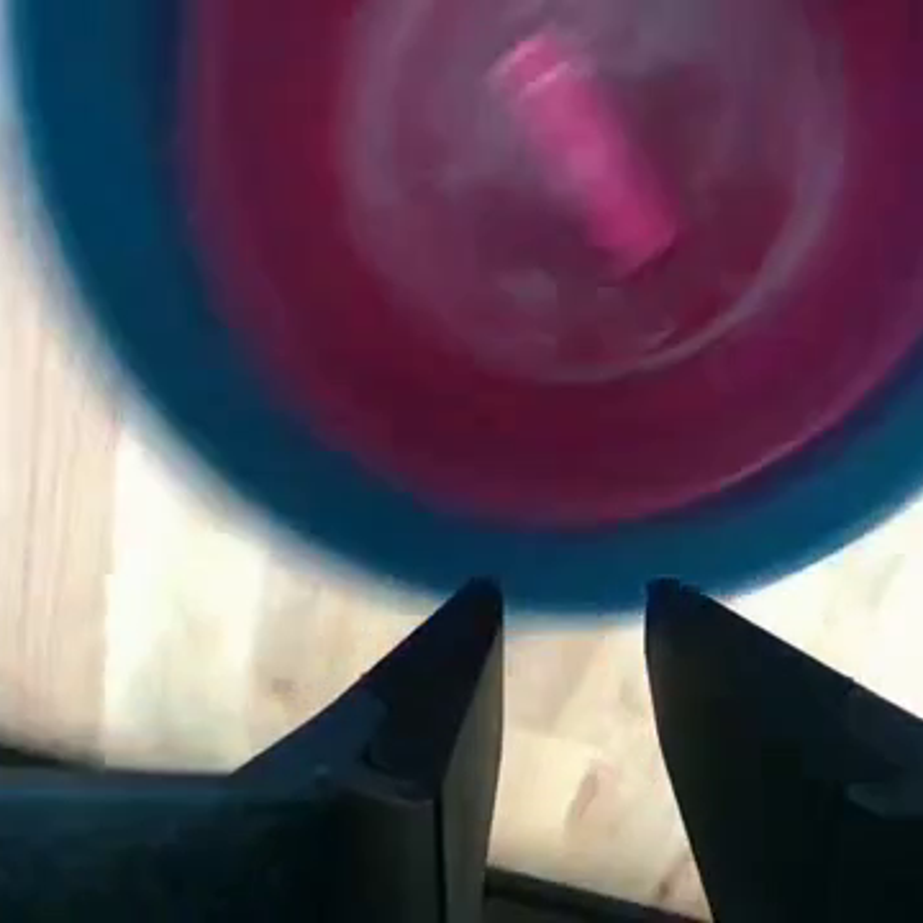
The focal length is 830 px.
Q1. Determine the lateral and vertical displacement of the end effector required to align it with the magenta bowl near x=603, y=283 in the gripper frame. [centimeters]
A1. Move 2.3 centimeters to the right and 2.6 centimeters up.

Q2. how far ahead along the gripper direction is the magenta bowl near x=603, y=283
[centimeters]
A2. 13.4 centimeters forward.

